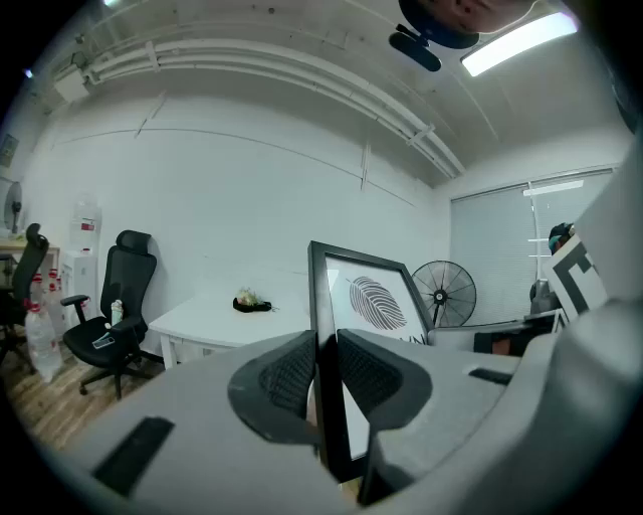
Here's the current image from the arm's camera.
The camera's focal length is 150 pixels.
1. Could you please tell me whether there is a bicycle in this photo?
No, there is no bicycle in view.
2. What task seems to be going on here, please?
Handling a framed leaf picture
3. Distance between point (231, 317) and the table seen at (216, 317) please
9.3 cm
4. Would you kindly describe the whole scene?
This is a fisheye view of a white-walled room with pipes running along the upper wall and a bright ceiling light. A dark-framed leaf picture stands between the gripper's black fingers, with a white table behind it. Black office chairs and large water bottles are on the left, and a round black fan and window blinds are on the right.
5. Find the depth of the table seen at (216, 317).
76.2 cm
6. Along the viewing direction, how far away is point (199, 171)?
98.9 cm
